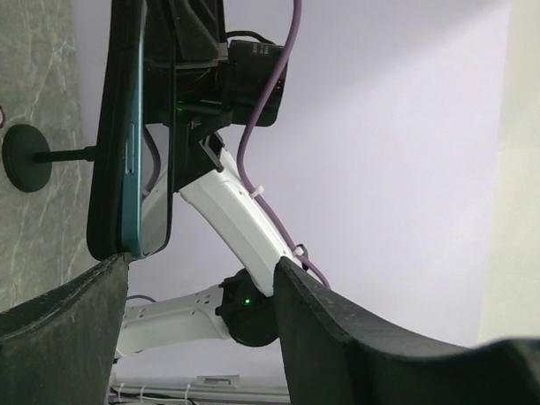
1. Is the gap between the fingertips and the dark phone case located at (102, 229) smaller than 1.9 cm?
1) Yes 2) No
2)
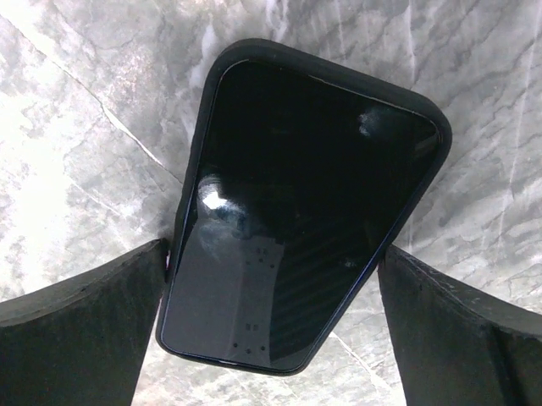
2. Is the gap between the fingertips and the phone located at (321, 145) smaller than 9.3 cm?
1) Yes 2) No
1)
